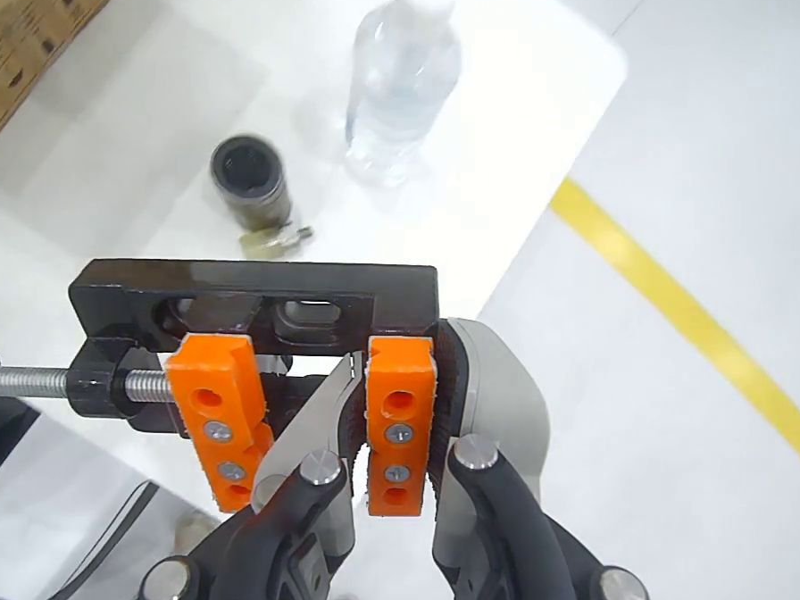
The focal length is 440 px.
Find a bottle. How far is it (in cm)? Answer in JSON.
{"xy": [405, 55], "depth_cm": 24.6}
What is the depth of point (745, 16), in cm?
124.6
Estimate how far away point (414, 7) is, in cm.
22.0
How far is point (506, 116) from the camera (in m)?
0.42
